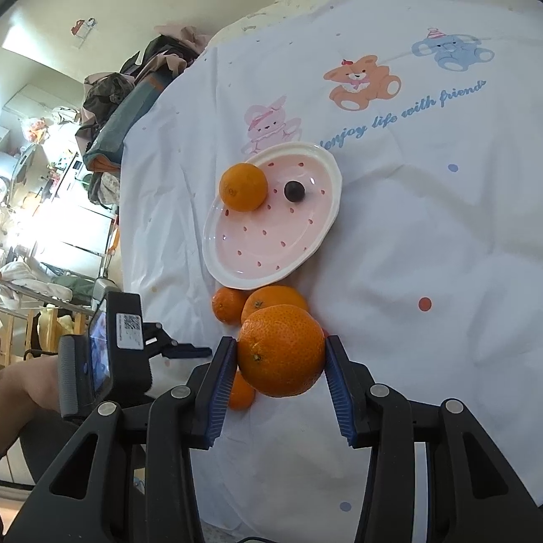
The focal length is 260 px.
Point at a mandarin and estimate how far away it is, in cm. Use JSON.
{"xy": [281, 351], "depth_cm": 9.7}
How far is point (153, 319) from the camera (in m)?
0.360
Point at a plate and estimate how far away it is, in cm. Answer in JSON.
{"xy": [274, 246], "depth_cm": 29.3}
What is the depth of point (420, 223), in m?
0.194
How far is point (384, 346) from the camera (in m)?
0.183
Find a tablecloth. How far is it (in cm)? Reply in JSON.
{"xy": [478, 208], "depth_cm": 16.3}
